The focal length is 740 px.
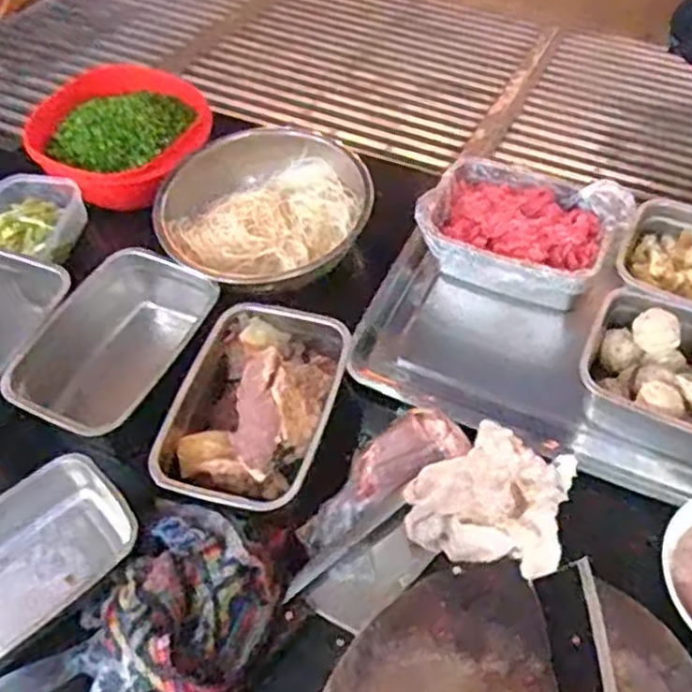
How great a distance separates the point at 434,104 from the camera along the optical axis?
2.270 meters

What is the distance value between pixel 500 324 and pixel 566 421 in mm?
136

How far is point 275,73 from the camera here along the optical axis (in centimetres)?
223.7

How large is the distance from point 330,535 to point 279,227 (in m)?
0.354

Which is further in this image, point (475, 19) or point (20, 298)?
point (475, 19)

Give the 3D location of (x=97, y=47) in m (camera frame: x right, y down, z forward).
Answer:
(-0.720, -0.872, 2.184)

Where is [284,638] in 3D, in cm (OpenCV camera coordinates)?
(-5.1, 25.0, 68.4)

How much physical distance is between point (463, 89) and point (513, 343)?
5.610 feet

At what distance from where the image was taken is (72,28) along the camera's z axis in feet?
6.980

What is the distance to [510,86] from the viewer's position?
2315mm

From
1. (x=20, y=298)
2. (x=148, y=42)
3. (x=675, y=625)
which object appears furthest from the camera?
(x=148, y=42)

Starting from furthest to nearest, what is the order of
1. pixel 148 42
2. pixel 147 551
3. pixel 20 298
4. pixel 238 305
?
pixel 148 42
pixel 20 298
pixel 238 305
pixel 147 551

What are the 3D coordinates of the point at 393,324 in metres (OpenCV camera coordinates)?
(0.057, -0.026, 0.873)

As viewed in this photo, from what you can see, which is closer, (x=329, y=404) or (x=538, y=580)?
(x=538, y=580)

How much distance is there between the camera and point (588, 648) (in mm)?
630

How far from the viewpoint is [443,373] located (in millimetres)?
854

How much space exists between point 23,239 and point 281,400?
439mm

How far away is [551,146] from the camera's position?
2.096 meters

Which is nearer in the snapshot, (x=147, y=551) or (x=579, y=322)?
(x=147, y=551)

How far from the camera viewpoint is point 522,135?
213.6 cm

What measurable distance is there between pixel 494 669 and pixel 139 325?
537mm

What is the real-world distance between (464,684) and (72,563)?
0.386 m

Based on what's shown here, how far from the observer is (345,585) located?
708 millimetres
